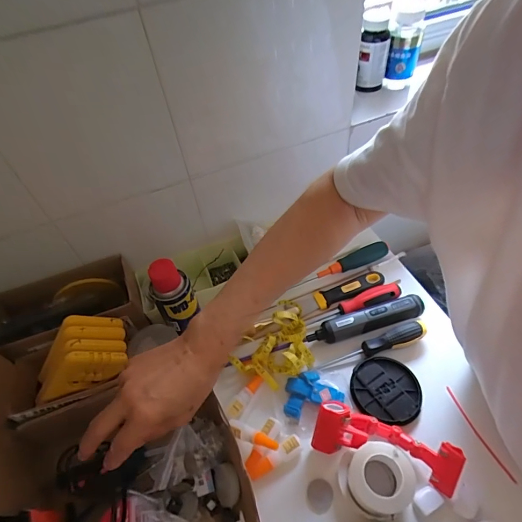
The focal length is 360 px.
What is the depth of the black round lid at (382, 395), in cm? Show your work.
Endpoints: (350, 392), (422, 392)
Real size ≈ 9.5 cm
Size in the image = 422 - 350 = 72 px
Distance = focal length * real size / size in the image = 360 * 9.5 / 72 = 47.5 cm
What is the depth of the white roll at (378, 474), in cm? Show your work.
Endpoints: (382, 441), (382, 517)
Real size ≈ 8.3 cm
Size in the image = 517 - 441 = 76 px
Distance = focal length * real size / size in the image = 360 * 8.3 / 76 = 39.3 cm
